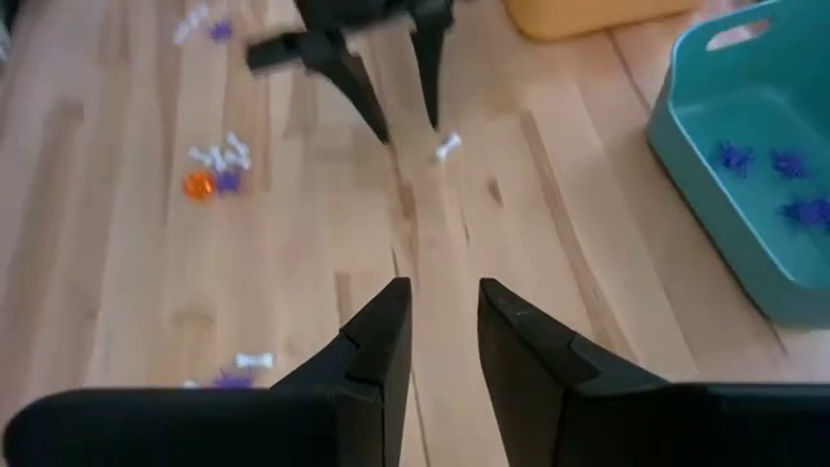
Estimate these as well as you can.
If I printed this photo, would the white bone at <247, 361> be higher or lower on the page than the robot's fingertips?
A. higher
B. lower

B.

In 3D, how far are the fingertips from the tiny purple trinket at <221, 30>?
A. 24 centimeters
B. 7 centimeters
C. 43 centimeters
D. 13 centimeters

C.

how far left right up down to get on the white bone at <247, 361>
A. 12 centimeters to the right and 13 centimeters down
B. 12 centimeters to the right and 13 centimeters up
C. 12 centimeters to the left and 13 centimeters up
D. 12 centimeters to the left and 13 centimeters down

D.

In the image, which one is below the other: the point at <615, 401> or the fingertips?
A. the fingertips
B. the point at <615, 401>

B.

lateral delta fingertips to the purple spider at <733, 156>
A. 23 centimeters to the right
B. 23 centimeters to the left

A.

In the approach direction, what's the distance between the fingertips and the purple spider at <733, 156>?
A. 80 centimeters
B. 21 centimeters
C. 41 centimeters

B.

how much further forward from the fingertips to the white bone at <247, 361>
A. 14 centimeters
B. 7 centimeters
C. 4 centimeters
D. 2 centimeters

A.

